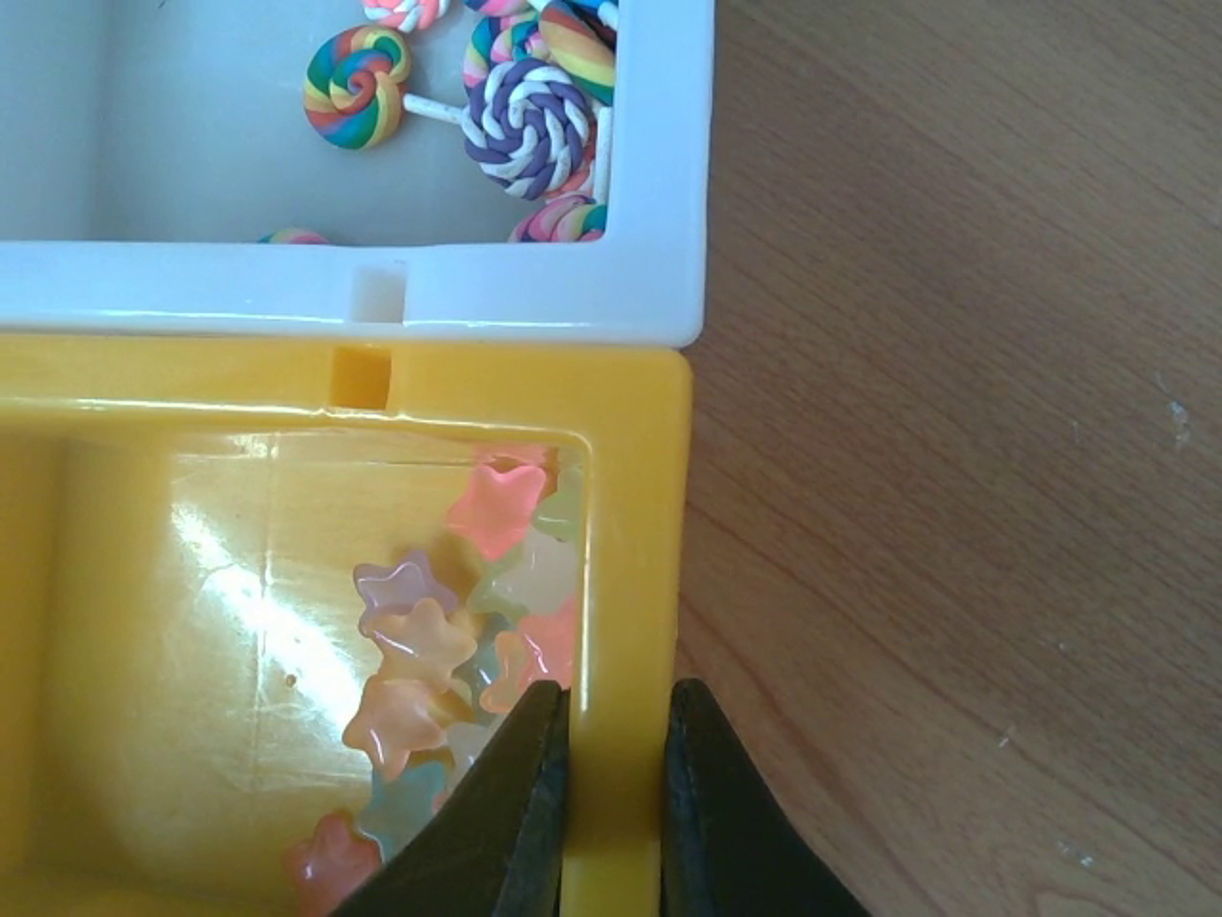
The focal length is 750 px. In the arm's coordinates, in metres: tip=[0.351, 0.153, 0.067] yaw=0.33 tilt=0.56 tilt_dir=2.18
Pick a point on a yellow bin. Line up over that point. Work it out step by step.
Yellow bin: at (197, 488)
Spot straight below the gripper: (620, 722)
Error right in the image ≈ -0.103 m
Error up in the image ≈ 0.032 m
Image right, in the arm's axes = (cos(yaw), sin(yaw)) = (cos(0.33), sin(0.33)) = (0.946, 0.324)
Image up, in the arm's axes = (-sin(yaw), cos(yaw)) = (-0.324, 0.946)
Move = error right × image right + error up × image up = -0.103 × (0.946, 0.324) + 0.032 × (-0.324, 0.946) = (-0.108, -0.003) m
Target = tip + move = (0.351, 0.153) + (-0.108, -0.003) = (0.243, 0.150) m
Length of the move = √((-0.108)² + (-0.003)²) = 0.108 m
Lined up to begin with (within 0.02 m)? 0.108 ≥ 0.02, so no
